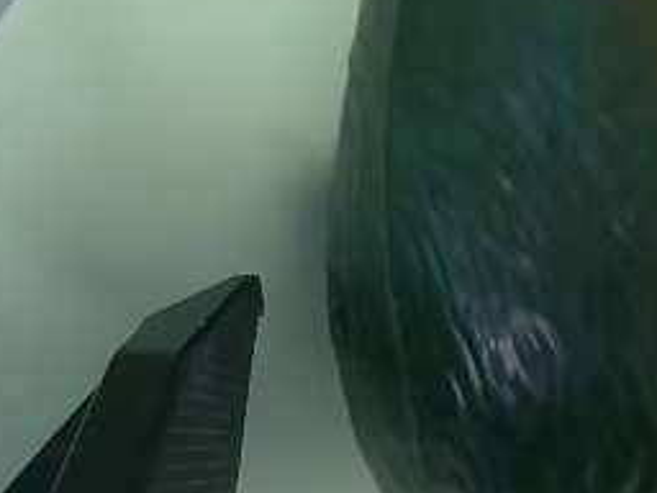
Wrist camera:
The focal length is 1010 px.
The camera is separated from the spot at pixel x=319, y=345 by 6.0 in.
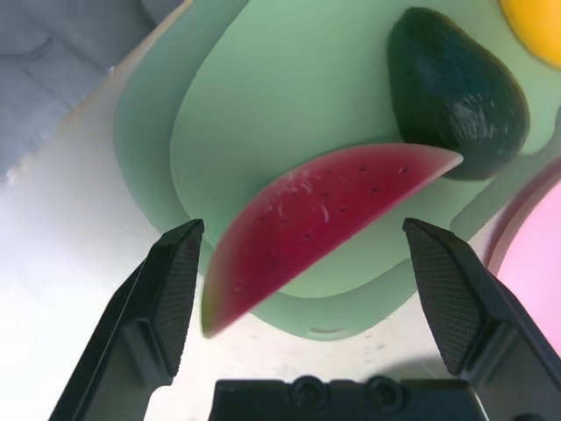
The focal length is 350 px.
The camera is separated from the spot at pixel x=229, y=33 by 6.9 in.
